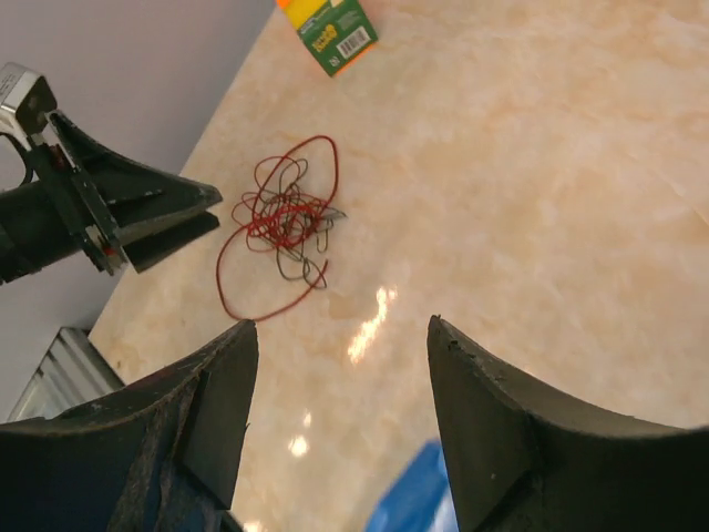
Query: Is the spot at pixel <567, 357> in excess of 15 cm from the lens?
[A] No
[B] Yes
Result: [B]
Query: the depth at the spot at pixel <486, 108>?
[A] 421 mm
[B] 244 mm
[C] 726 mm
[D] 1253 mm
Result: [A]
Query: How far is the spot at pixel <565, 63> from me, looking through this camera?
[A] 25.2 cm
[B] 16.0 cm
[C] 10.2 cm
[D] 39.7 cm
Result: [D]
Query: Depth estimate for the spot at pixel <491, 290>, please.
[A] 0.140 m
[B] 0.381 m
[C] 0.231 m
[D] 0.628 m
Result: [B]
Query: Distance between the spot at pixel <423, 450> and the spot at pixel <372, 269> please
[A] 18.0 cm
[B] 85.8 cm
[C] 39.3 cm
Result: [A]
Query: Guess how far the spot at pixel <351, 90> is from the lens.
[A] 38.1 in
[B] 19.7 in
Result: [B]
